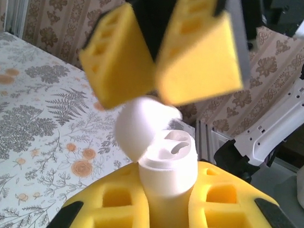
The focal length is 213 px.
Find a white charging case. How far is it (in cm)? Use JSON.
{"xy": [168, 171], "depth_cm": 6.5}
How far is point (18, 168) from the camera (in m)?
0.360
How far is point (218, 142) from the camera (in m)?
0.740
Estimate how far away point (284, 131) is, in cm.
41.0
